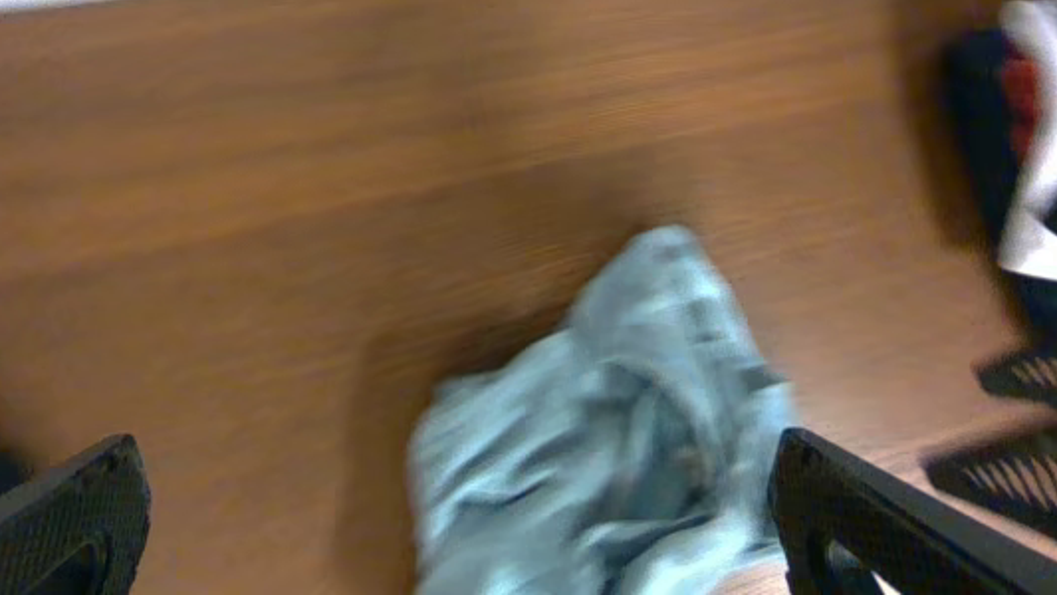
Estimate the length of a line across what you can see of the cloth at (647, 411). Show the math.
Real size ≈ 20.4 cm
Endpoints: (427, 411), (792, 411)
Size in the image = 792 - 427 = 365 px
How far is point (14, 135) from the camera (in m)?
0.342
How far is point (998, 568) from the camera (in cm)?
5.8
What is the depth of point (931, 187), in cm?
48.6
